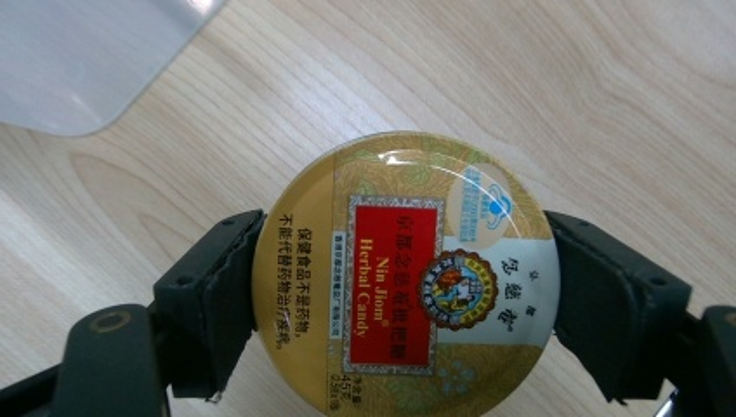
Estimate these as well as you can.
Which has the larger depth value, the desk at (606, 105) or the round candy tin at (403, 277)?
The desk
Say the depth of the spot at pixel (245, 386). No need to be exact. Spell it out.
One hundred fifty-nine millimetres
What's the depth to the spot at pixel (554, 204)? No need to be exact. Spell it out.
One hundred sixty-eight millimetres
